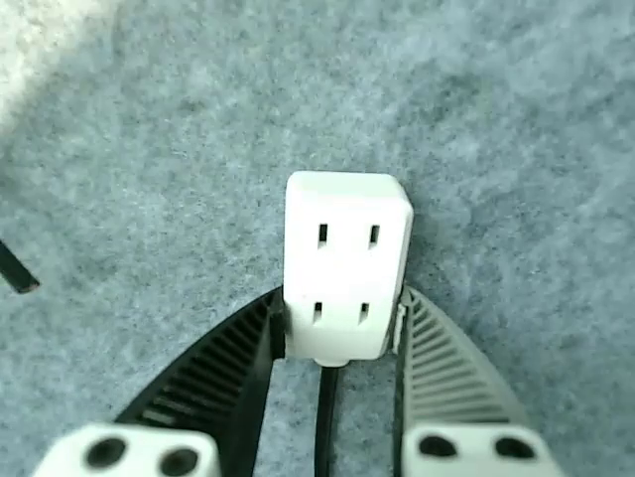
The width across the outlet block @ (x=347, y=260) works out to 3 cm.
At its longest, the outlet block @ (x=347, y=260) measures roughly 5 cm.
